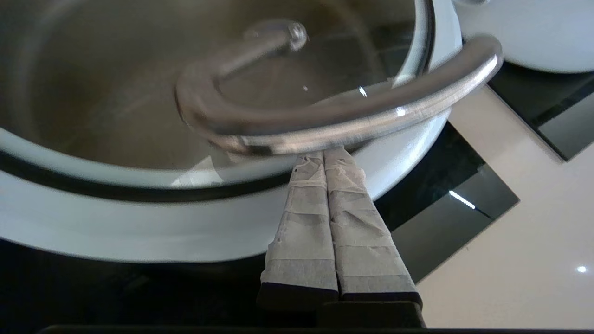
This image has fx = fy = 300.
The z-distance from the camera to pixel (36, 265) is 8 in.
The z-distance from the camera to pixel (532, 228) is 11 in.
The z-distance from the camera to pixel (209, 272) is 9 in.
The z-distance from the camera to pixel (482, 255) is 11 in.
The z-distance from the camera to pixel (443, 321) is 10 in.
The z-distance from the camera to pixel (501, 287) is 10 in.
